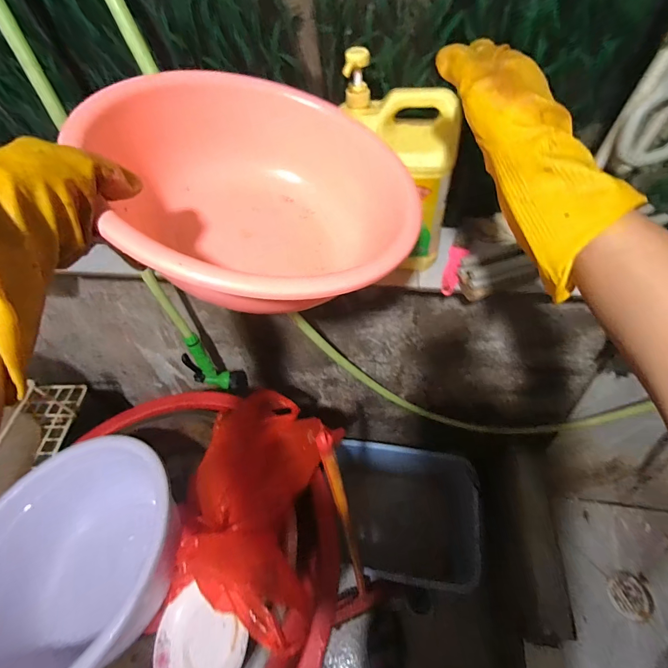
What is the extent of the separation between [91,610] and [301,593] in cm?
46.1

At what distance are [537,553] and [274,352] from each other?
105.1 cm

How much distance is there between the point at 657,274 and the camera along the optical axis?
0.23m

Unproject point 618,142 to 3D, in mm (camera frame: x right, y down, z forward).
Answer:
(354, -239, 422)

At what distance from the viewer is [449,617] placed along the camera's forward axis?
1156mm

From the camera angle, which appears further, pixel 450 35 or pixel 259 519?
pixel 259 519

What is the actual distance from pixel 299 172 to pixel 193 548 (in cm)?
63.8

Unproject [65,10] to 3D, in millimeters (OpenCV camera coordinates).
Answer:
(-408, -493, 530)

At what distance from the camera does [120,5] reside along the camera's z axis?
1.434 ft

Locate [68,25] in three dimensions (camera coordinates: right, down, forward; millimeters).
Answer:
(-412, -480, 541)

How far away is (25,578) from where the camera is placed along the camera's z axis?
685 mm

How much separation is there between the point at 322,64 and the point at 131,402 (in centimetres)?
132.2

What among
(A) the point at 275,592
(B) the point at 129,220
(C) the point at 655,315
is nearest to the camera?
(C) the point at 655,315

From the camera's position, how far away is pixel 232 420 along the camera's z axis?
0.79 m

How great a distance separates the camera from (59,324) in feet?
3.50

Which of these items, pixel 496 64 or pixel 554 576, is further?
pixel 554 576

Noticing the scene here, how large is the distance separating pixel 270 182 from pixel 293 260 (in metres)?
0.12

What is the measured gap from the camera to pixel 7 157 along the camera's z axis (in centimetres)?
22.5

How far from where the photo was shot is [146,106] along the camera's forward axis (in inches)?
16.18

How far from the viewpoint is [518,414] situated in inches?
39.89

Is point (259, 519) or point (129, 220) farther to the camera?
point (259, 519)

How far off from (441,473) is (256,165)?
1.18 m

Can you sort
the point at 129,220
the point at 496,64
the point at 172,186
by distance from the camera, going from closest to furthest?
the point at 496,64 → the point at 129,220 → the point at 172,186
